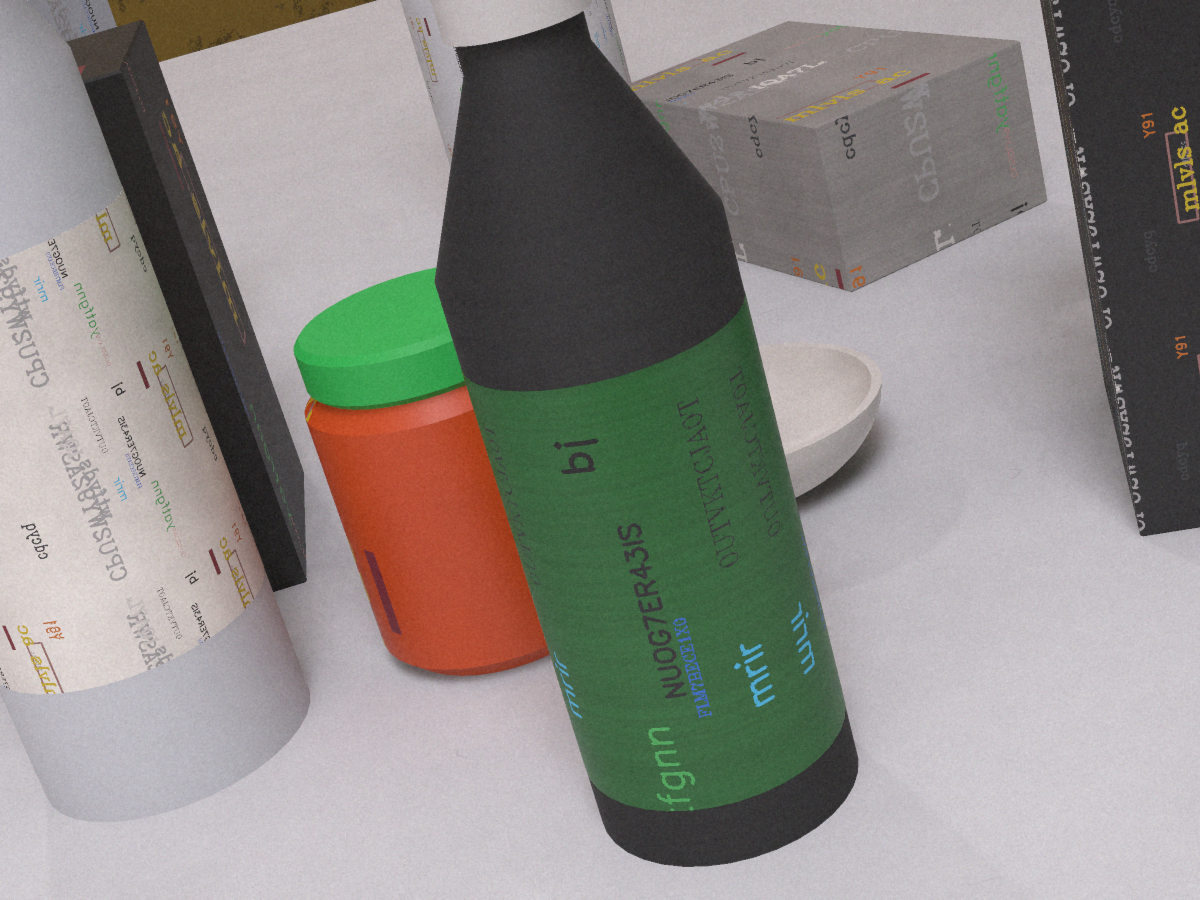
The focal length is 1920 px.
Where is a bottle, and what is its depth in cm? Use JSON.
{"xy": [635, 447], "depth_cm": 37.7}
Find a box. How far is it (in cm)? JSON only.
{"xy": [854, 143], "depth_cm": 69.4}
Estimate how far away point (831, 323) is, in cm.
68.8
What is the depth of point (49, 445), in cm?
45.8
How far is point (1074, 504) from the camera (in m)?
0.52
